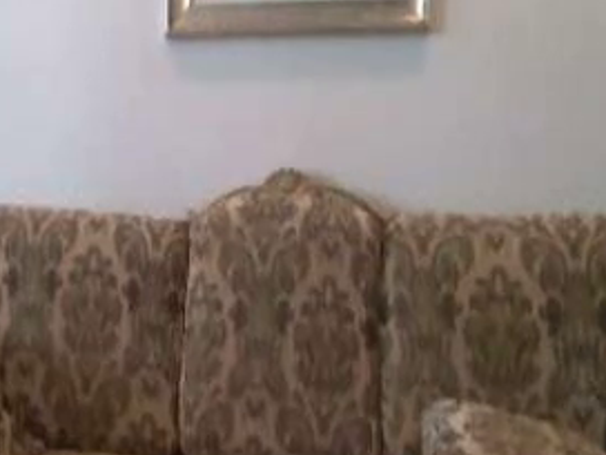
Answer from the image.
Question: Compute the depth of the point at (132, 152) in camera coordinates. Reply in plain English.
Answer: Around 7.4ft.

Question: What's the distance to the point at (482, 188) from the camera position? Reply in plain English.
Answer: That's 7.2ft.

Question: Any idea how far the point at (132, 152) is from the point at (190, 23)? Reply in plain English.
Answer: Just about 1.1ft.

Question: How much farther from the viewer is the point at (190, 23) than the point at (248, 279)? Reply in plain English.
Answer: Around 1.0ft deeper.

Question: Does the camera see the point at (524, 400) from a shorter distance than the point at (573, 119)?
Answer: yes

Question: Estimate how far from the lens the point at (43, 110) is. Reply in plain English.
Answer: About 7.5ft from the camera.

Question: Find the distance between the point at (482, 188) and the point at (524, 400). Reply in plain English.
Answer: approx 1.8ft

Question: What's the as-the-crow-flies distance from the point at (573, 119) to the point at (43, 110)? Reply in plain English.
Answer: Approximately 5.2ft.

